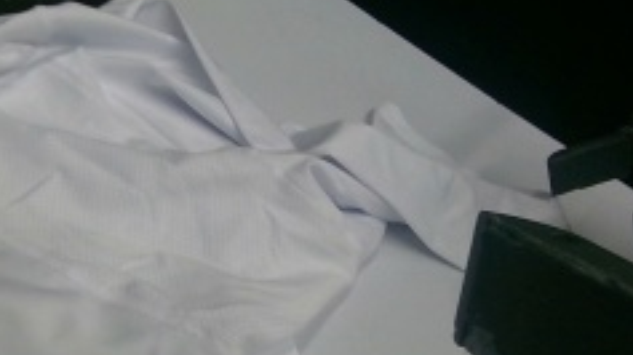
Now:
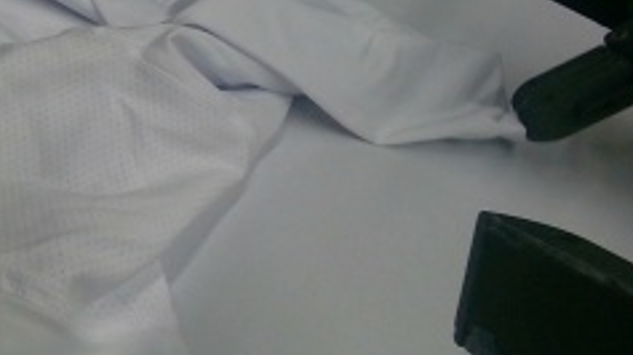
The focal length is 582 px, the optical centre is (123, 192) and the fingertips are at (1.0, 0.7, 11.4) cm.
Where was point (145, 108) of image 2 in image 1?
[283, 216]
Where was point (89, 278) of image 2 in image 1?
[255, 339]
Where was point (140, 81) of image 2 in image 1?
[281, 195]
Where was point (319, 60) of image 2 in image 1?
[414, 193]
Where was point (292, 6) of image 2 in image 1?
[398, 150]
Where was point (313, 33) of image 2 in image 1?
[410, 172]
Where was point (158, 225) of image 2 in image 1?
[299, 308]
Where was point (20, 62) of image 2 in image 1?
[195, 167]
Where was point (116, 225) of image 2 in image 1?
[269, 303]
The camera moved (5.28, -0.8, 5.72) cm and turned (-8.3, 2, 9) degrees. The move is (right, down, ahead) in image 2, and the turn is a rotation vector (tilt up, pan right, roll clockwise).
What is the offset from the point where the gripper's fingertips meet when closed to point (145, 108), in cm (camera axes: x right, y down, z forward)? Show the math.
In image 1: (283, 216)
Lens distortion: small
Without the rotation = (283, 216) rotated by (8.3, -2, -9) degrees = (258, 108)
Shift in x = 258 - 145 = 113 px
Pixels from centre = 258 - 123 = 135 px
Depth = (focal length * move right - pixels from centre * move ahead) / shift = (582 * 5.28 - 135 * 5.72) / 113 = (3072.96 - 772.2) / 113 = 2300.76 / 113 = 20.4 cm
Right of the camera = (x - centre x) * depth / focal length = (145 - 123) * 20.4 / 582 = 0.8 cm
Down from the camera = (y - centre y) * depth / focal length = (108 - 192) * 20.4 / 582 = -2.9 cm
Offset = (right, down, depth) - fingertips = (0.8, -2.9, 20.4) - (1.0, 0.7, 11.4) = (-0.2, -3.6, 9.0) cm
Between the fingers? no
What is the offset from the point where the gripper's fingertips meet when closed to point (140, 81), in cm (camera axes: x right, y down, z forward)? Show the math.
In image 1: (281, 195)
Lens distortion: small
Without the rotation = (281, 195) rotated by (8.3, -2, -9) degrees = (253, 87)
Shift in x = 253 - 140 = 113 px
Pixels from centre = 253 - 123 = 130 px
Depth = (focal length * move right - pixels from centre * move ahead) / shift = (582 * 5.28 - 130 * 5.72) / 113 = (3072.96 - 743.6) / 113 = 2329.36 / 113 = 20.6 cm
Right of the camera = (x - centre x) * depth / focal length = (140 - 123) * 20.6 / 582 = 0.6 cm
Down from the camera = (y - centre y) * depth / focal length = (81 - 192) * 20.6 / 582 = -3.9 cm
Offset = (right, down, depth) - fingertips = (0.6, -3.9, 20.6) - (1.0, 0.7, 11.4) = (-0.4, -4.6, 9.2) cm
Between the fingers? no
